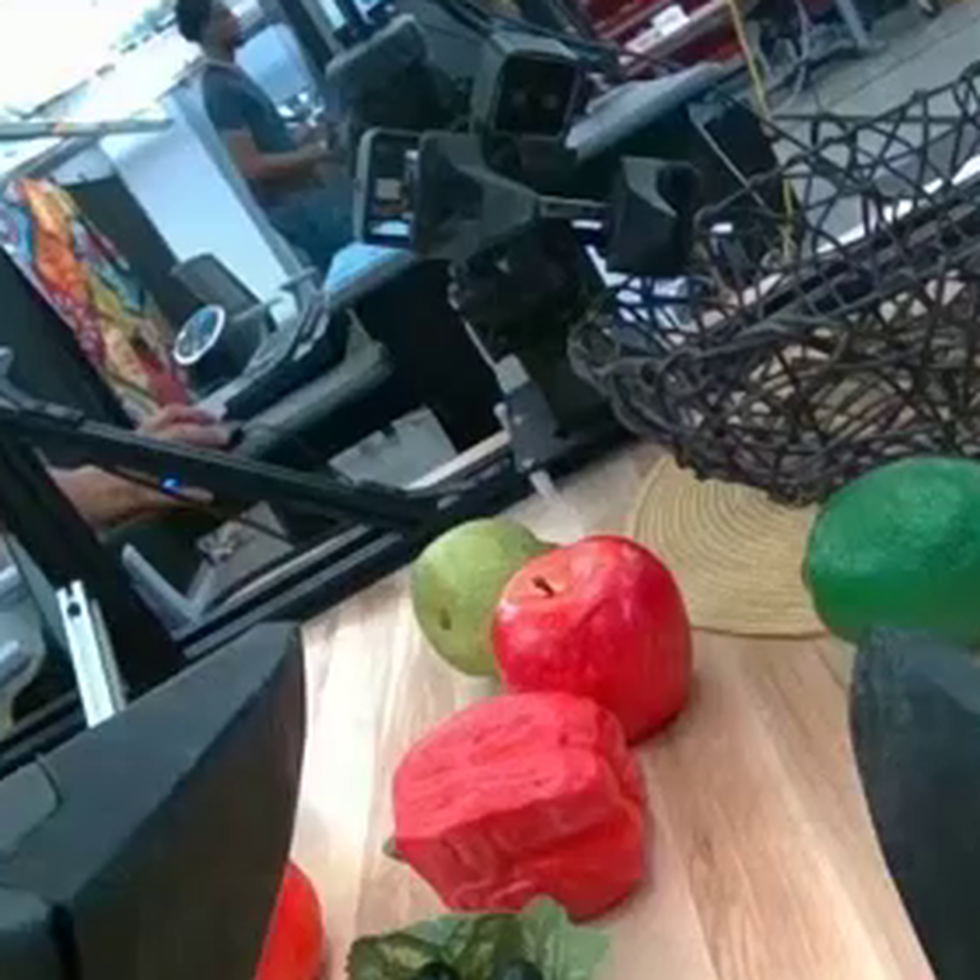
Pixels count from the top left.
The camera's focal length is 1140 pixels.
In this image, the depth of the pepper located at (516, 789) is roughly 35 cm.
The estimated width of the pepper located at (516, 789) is 8 cm.
